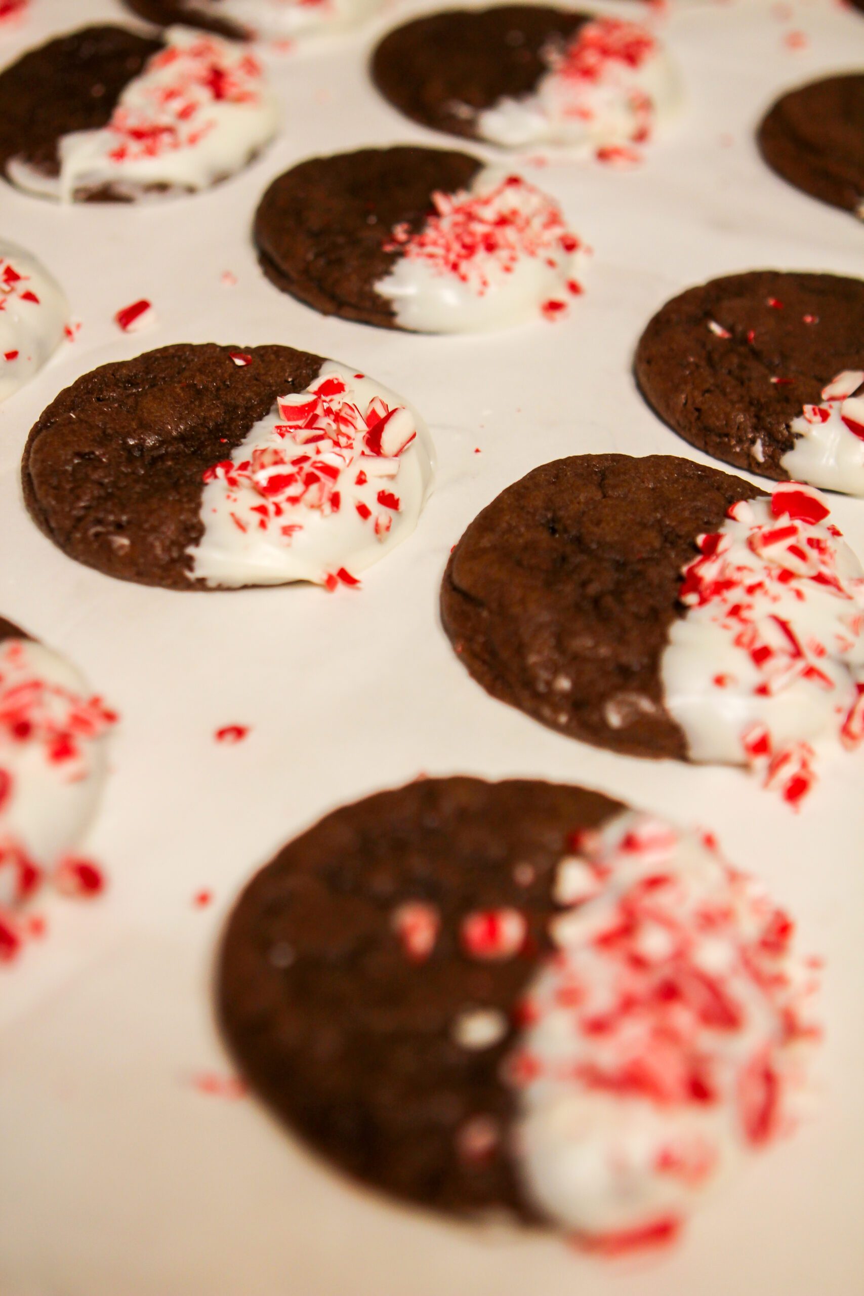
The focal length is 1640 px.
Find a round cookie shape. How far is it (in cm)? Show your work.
Position in the image: (512, 1006)
Edges: (227, 938), (791, 1068)
Size in pixels = √((791 − 227)² + (1068 − 938)²) = 579 px
Real size ≈ 6.3 cm
Distance from the camera = focal length × real size / size in pixels = 1640 × 6.3 / 579 = 17.8 cm
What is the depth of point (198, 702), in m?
0.214
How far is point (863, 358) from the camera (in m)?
0.255
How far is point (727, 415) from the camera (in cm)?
24.7
